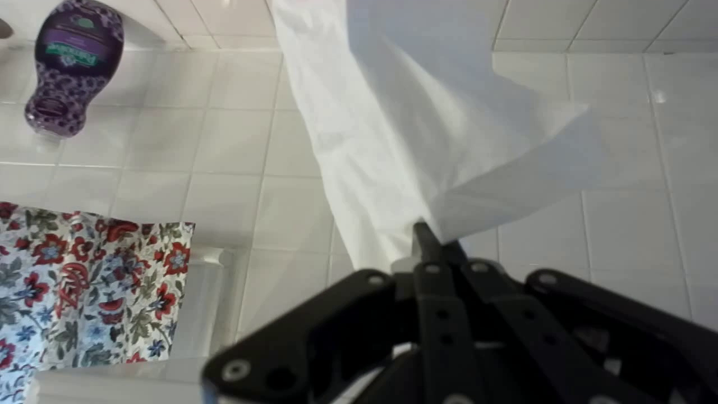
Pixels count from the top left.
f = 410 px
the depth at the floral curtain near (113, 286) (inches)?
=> 21.2
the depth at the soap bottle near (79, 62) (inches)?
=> 23.4
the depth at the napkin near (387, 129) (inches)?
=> 6.6
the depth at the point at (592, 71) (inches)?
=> 24.7
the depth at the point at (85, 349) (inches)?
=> 20.1
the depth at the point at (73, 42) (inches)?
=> 23.5
